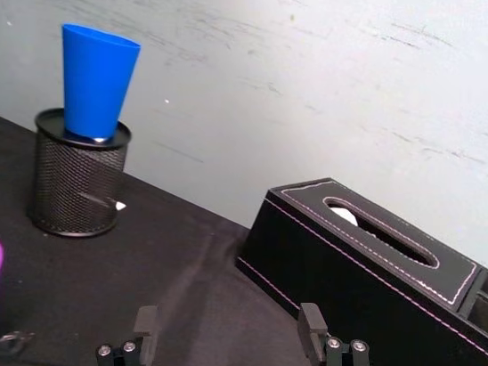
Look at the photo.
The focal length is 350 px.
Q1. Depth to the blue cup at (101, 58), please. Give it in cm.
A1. 26.6

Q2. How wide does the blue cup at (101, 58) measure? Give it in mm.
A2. 50

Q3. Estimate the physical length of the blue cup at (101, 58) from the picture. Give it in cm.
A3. 9.4

